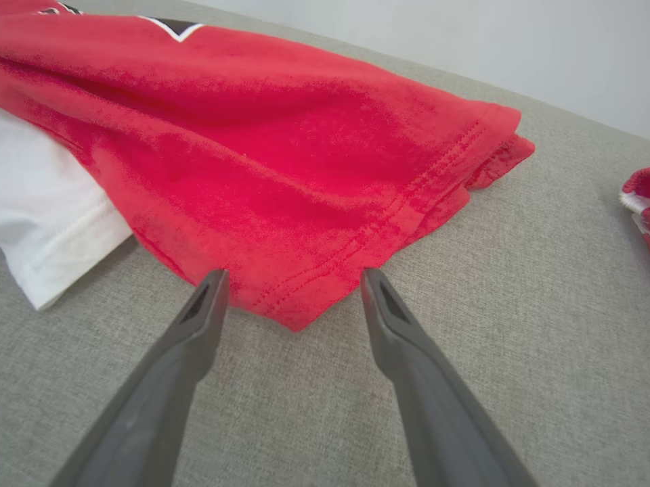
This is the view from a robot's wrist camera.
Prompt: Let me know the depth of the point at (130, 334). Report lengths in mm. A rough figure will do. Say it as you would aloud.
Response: one hundred twenty-seven millimetres

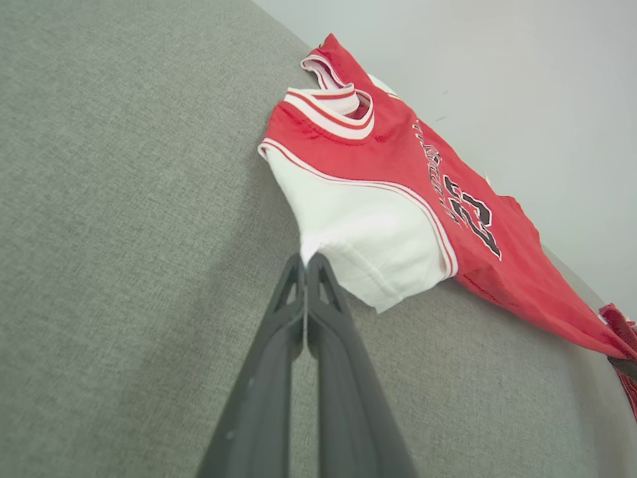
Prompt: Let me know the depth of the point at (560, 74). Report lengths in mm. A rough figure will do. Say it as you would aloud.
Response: five hundred twenty-three millimetres

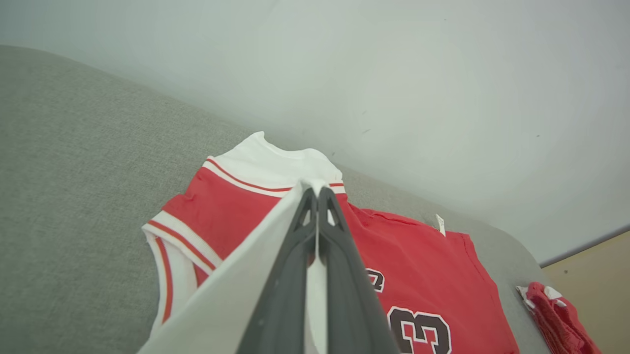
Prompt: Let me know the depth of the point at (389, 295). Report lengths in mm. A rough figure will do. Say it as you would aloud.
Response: two hundred thirty-seven millimetres

